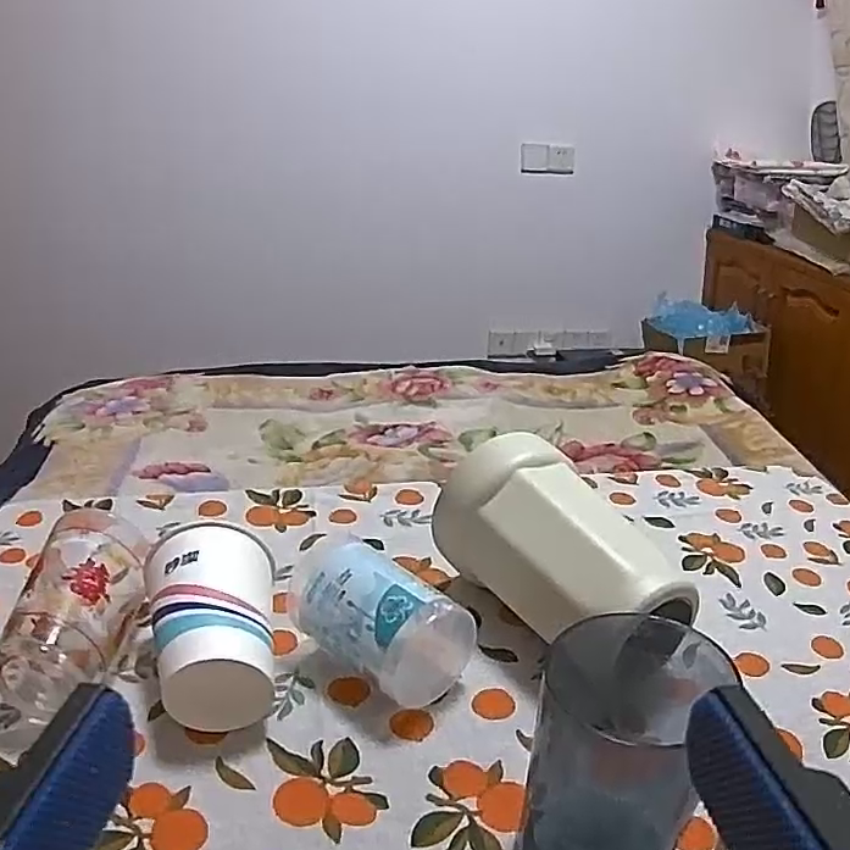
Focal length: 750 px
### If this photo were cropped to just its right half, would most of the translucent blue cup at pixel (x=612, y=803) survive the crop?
yes

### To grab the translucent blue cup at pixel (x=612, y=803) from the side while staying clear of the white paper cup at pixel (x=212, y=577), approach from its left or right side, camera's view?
right

